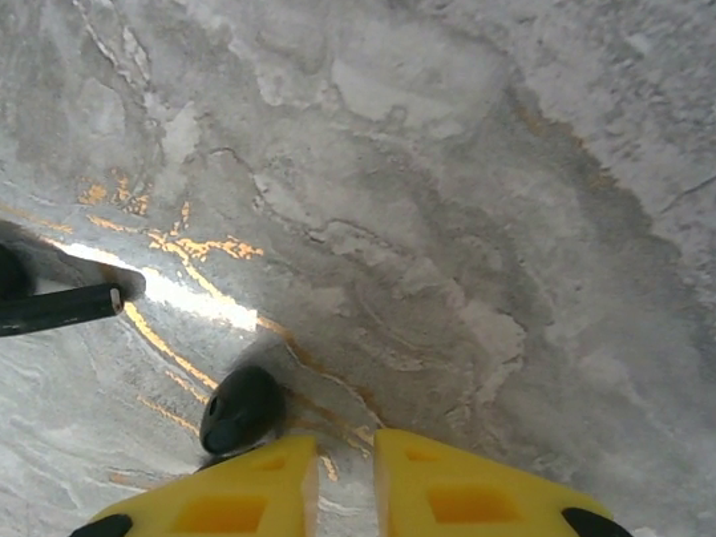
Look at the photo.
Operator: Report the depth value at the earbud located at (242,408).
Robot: Roughly 8.7 cm
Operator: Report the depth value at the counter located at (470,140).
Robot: Roughly 7.8 cm
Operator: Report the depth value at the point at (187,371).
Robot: Roughly 9.7 cm
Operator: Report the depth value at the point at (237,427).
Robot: Roughly 8.6 cm
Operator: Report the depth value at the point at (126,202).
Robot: Roughly 8.7 cm
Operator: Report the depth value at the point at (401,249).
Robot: Roughly 8.5 cm
